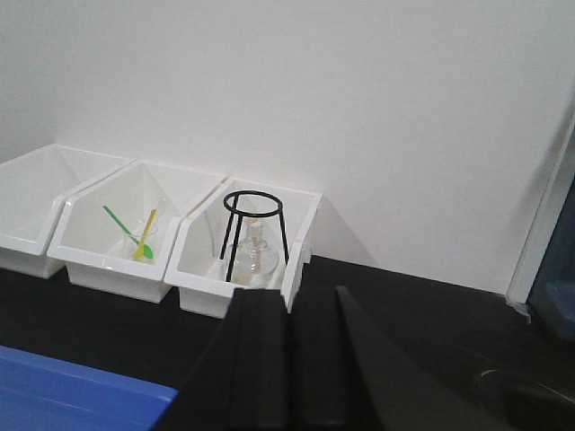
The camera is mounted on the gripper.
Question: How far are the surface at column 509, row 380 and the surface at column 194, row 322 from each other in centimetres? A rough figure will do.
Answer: 39 centimeters.

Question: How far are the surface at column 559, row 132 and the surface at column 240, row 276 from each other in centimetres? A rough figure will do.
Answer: 47 centimeters.

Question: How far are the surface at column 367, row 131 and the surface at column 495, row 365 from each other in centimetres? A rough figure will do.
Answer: 35 centimeters.

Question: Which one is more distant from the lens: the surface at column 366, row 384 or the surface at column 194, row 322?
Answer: The surface at column 194, row 322.

